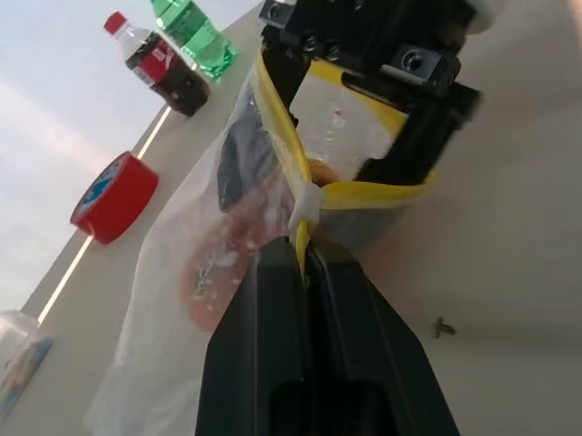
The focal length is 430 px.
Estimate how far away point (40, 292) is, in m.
0.59
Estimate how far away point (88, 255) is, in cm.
53.8
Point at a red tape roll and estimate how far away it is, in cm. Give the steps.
Pixel: (119, 194)
Opposite edges: (88, 233), (144, 164)
Apparent size = √((144 − 88)² + (233 − 164)²) = 89 px
Physical size ≈ 10.4 cm
Distance from the camera = focal length × physical size / apparent size = 430 × 10.4 / 89 = 50.2 cm
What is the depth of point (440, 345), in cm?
13.6
